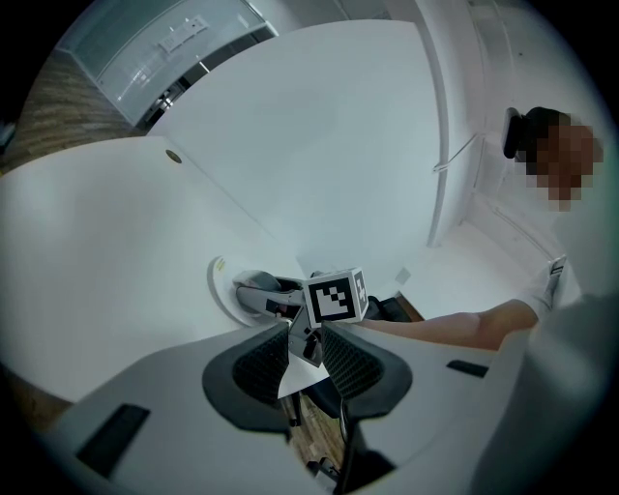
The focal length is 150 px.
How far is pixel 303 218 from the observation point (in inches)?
28.40

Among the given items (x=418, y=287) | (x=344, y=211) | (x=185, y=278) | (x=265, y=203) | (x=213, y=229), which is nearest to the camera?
(x=185, y=278)

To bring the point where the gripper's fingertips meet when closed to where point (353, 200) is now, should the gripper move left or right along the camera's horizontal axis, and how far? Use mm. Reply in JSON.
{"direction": "right", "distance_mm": 237}

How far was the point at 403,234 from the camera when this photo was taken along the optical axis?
4.064 feet

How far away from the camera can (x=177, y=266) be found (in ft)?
0.52

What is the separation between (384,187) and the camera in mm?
798

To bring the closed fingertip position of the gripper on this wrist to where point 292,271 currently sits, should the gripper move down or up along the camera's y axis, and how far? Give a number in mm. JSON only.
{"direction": "down", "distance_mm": 51}

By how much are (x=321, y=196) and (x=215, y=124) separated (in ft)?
1.73

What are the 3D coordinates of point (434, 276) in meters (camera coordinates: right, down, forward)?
(1.667, 0.390, 1.578)

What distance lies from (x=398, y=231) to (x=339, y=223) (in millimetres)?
700

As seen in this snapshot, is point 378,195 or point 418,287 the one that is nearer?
point 378,195

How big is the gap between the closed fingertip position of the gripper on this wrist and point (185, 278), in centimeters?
18.2

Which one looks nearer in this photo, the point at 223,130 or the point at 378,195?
the point at 223,130

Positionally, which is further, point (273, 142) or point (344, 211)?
point (344, 211)

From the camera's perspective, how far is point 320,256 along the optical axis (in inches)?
37.59

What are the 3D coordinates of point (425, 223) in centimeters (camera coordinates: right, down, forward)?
(123.5, -25.8, 131.4)

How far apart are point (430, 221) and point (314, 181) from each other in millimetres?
1534

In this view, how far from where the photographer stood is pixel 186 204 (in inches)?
9.93

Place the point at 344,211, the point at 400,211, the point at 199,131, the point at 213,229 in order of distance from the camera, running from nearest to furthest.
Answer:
the point at 213,229 → the point at 199,131 → the point at 344,211 → the point at 400,211

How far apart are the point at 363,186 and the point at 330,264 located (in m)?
0.57

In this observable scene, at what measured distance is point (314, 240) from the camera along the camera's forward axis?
2.770 feet

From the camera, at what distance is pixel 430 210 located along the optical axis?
1209 mm

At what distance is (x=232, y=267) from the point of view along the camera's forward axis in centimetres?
27.2

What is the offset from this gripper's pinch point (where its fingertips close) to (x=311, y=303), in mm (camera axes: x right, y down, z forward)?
(-5, 11, 53)

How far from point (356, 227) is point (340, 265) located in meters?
0.34

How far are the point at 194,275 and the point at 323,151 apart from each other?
62.4cm

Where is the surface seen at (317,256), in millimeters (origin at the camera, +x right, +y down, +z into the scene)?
(53, 58, 945)
